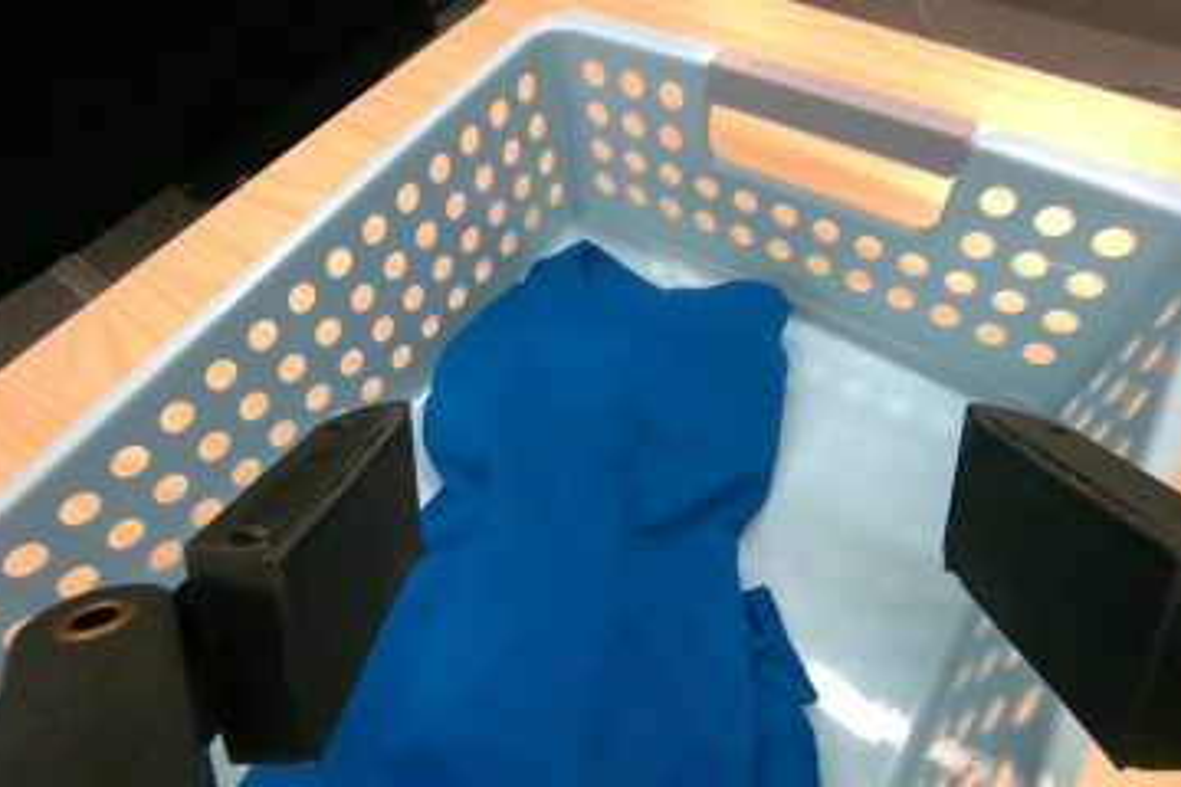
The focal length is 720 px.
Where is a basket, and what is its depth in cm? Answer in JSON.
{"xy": [418, 267], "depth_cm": 23.3}
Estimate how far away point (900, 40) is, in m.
0.34
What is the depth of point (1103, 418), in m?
0.17
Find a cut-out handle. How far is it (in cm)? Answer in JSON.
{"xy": [841, 113], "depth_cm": 20.3}
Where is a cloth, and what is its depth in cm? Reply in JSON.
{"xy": [592, 493], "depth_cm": 19.4}
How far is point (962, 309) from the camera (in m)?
0.23
